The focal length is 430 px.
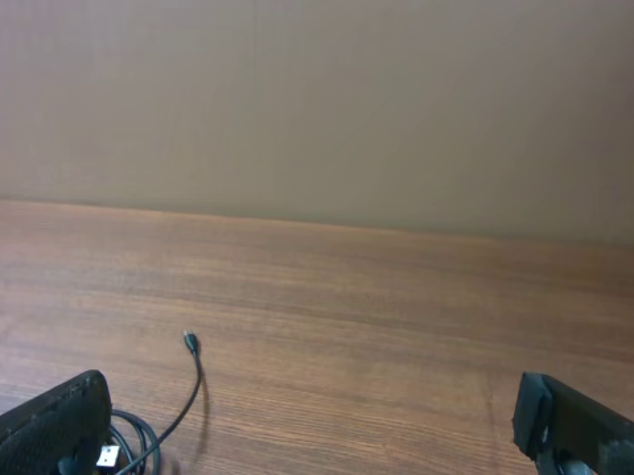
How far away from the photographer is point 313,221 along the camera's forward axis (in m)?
0.661

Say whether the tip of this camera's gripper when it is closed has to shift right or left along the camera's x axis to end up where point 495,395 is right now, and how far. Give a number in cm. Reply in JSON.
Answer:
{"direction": "right", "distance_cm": 14.2}

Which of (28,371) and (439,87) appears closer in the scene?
(28,371)

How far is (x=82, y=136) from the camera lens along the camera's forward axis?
67.0 cm

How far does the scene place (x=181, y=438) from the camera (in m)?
0.304

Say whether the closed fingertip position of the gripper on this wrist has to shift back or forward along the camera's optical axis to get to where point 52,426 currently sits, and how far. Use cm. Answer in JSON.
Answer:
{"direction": "back", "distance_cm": 2.0}

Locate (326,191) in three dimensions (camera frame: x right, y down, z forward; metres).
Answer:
(0.015, -0.068, 0.637)

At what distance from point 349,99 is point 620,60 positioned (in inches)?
12.75

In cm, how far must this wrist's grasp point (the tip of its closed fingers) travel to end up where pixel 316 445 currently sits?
23.2

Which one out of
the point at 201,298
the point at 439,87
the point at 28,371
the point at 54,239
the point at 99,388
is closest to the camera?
the point at 99,388

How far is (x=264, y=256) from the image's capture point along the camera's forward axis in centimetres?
55.0

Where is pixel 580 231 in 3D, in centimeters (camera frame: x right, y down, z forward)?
(36.9, -0.8, 59.4)

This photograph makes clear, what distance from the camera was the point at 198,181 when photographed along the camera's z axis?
2.191ft

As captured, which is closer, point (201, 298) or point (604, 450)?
point (604, 450)

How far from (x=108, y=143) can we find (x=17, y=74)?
0.538 ft

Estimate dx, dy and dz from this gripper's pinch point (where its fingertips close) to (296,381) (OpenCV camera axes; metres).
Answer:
(-0.017, 0.084, 0.258)

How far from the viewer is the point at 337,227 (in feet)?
2.069

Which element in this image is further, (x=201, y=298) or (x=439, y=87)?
(x=439, y=87)

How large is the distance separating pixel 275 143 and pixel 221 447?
1.404ft

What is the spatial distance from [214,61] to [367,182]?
0.270 meters

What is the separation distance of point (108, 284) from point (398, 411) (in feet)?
1.149

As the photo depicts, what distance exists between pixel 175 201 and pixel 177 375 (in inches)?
15.37

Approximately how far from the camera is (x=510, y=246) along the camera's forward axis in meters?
0.579

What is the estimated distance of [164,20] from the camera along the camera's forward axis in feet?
1.871

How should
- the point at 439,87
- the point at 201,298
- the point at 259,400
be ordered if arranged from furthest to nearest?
the point at 439,87 → the point at 201,298 → the point at 259,400

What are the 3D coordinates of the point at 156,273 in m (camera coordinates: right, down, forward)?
(-0.191, 0.043, 0.511)

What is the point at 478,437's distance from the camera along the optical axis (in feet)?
0.995
